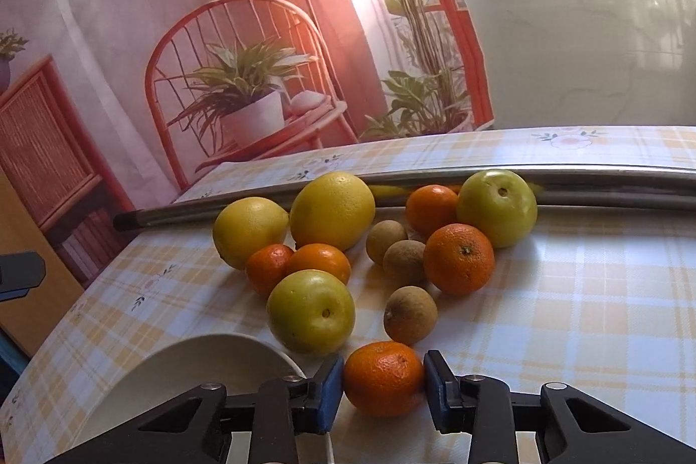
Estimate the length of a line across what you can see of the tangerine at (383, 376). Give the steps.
Actual size ≈ 2.8 cm
Edge pixels: (383, 341), (383, 417)
Size in the image = 417 - 341 = 76 px
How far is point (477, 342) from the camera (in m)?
0.18
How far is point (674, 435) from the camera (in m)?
0.10
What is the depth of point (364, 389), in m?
0.12
